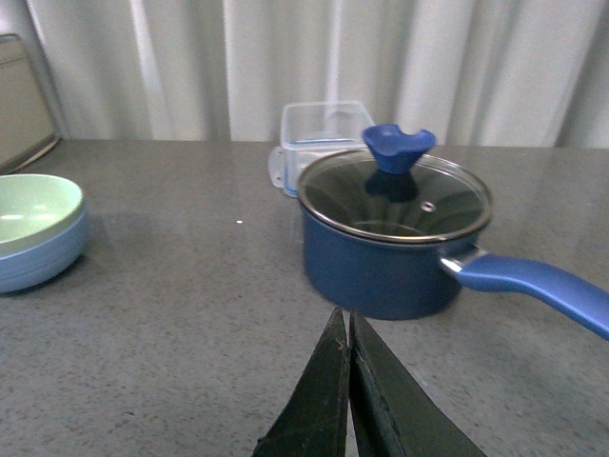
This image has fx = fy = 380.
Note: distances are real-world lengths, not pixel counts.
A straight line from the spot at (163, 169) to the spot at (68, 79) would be 24.6 centimetres long.
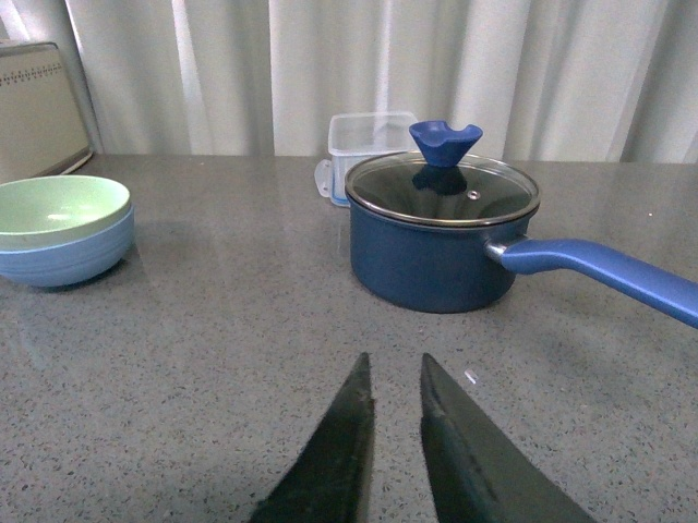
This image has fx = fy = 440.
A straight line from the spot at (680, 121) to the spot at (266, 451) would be 82.6 centimetres long.
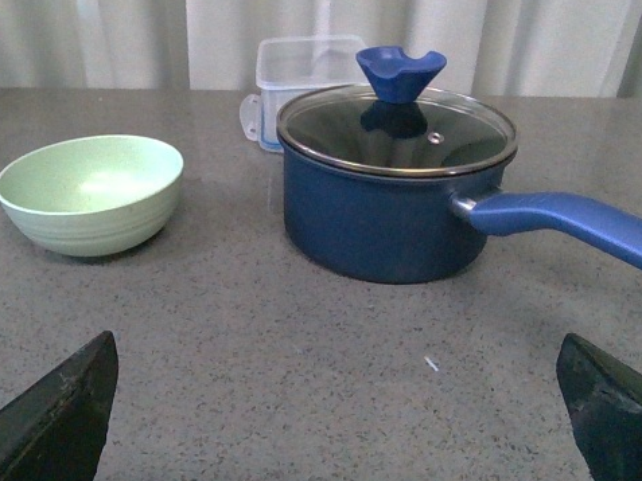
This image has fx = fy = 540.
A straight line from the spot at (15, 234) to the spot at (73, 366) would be 38.0 centimetres long.
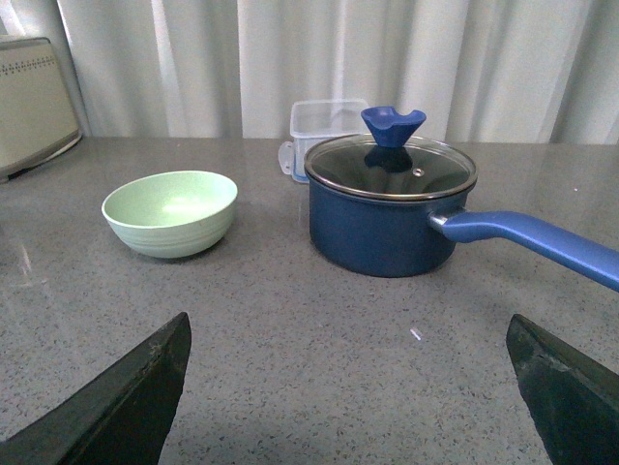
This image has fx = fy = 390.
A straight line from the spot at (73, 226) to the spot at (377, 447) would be 41.7 centimetres long.
